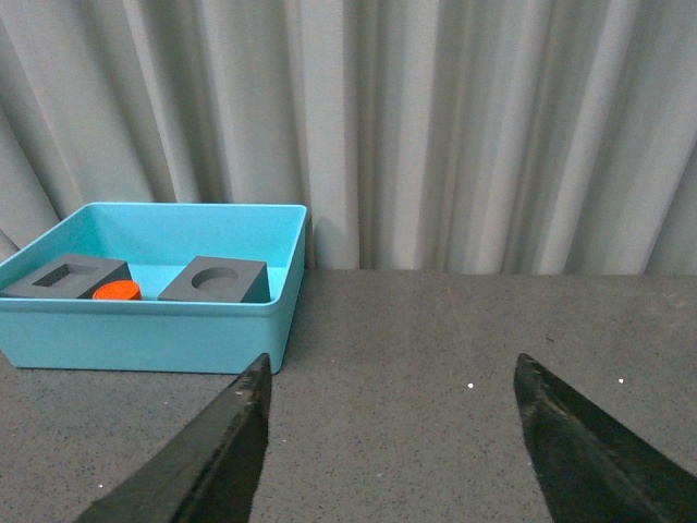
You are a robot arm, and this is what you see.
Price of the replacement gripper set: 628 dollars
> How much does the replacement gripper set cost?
The replacement gripper set costs 628 dollars.
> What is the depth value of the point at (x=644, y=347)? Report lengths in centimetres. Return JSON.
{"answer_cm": 50.3}
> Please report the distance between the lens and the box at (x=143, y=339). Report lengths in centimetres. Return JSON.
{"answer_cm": 44.0}
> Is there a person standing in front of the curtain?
No, nobody is standing there.
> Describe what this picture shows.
A light blue bin holding two dark grey blocks with recesses and a small orange round piece sits on a speckled grey surface in front of a pale curtain, with two dark gripper fingers at the bottom of the view.
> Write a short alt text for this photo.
Robot gripper facing a blue bin of grey blocks and an orange piece on a grey table.
